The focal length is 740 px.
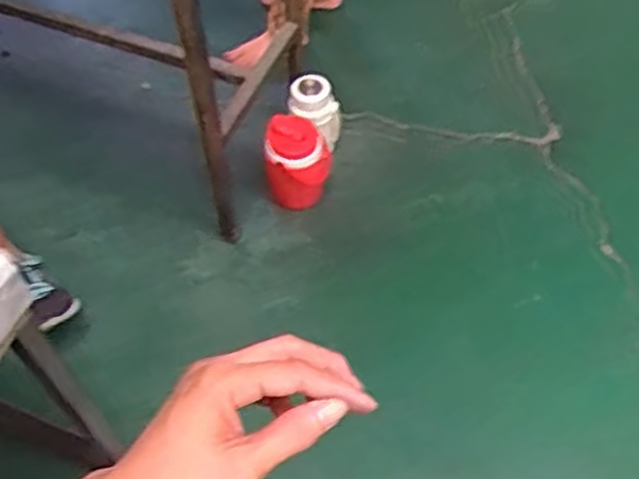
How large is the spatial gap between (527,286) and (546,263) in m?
0.08

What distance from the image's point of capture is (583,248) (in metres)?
1.65

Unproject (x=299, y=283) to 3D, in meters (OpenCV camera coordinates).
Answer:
(-0.041, 0.089, 1.499)

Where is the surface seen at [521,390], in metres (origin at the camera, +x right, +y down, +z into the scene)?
(0.407, 0.304, 1.460)

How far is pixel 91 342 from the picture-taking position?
1464 millimetres

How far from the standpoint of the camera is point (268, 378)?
358mm

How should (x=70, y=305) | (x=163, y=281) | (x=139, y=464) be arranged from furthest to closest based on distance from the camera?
1. (x=163, y=281)
2. (x=70, y=305)
3. (x=139, y=464)

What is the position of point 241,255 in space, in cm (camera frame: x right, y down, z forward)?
(-16.9, 3.5, 160.1)

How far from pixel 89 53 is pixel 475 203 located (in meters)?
0.91

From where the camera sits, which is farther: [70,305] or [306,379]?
[70,305]

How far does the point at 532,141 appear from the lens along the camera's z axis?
179.4 cm

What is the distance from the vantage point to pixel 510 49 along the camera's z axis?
197.0cm

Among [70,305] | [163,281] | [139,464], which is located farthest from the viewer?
[163,281]

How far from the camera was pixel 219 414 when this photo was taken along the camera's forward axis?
13.51 inches

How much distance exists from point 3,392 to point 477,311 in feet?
2.96

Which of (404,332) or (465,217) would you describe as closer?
(404,332)

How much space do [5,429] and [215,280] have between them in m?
0.49

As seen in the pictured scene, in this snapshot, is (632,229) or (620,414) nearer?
(620,414)

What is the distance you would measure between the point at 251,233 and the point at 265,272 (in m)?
0.11

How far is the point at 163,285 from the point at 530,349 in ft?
2.53

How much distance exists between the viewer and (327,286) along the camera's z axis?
1501mm

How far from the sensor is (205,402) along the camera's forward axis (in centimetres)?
34.6

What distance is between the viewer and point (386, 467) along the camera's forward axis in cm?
134.8
